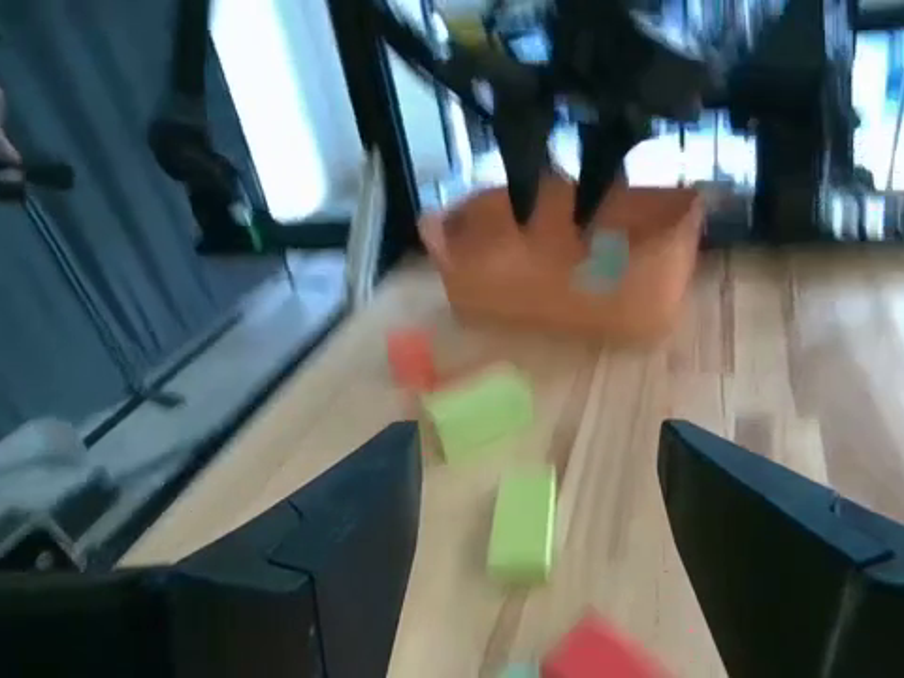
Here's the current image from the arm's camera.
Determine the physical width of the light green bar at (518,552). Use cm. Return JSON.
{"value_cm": 2.8}
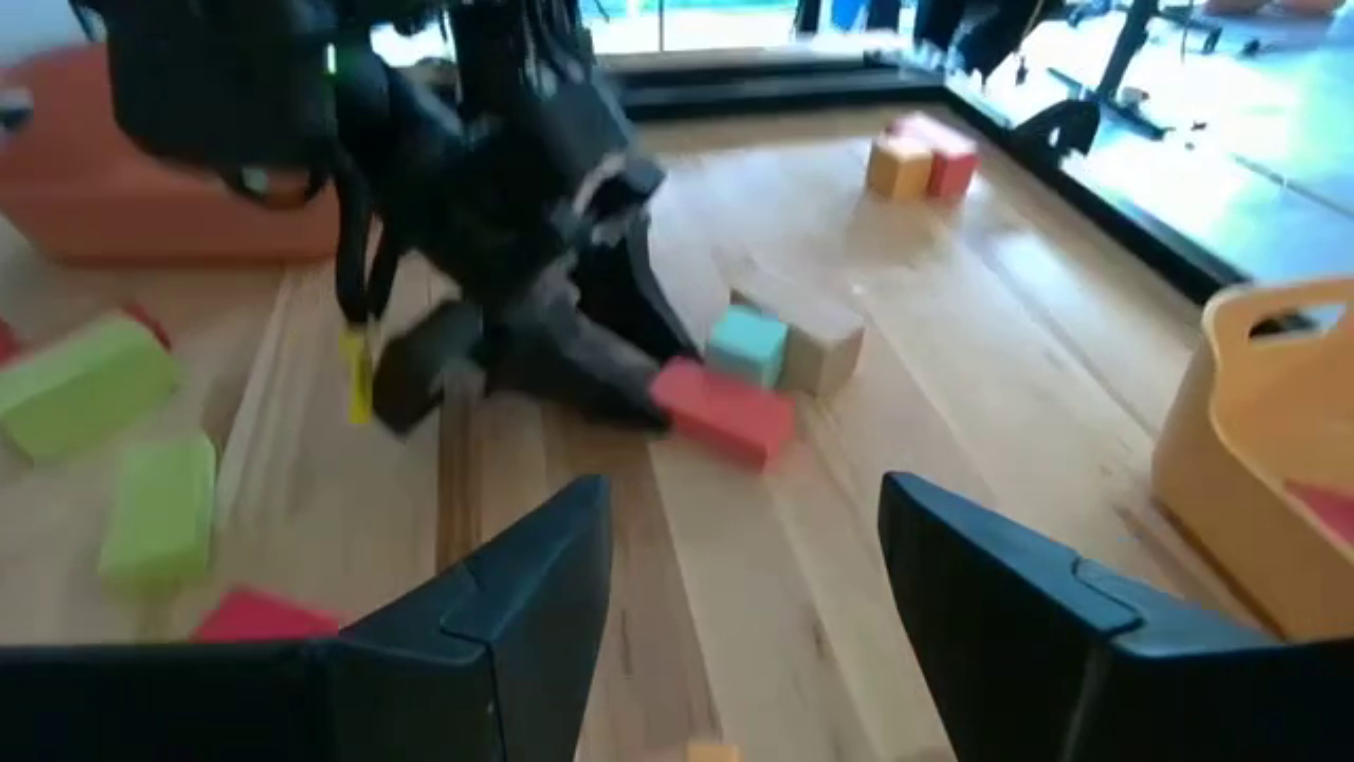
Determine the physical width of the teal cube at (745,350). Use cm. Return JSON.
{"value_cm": 3.2}
